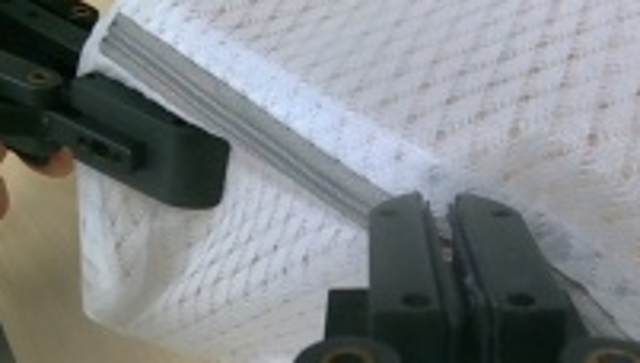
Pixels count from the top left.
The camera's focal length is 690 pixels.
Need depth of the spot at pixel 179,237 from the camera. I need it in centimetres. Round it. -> Approximately 17 centimeters.
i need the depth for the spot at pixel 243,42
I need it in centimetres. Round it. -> Approximately 16 centimeters.
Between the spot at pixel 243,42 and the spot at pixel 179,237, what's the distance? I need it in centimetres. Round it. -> Approximately 5 centimeters.
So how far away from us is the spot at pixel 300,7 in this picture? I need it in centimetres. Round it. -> Approximately 17 centimeters.
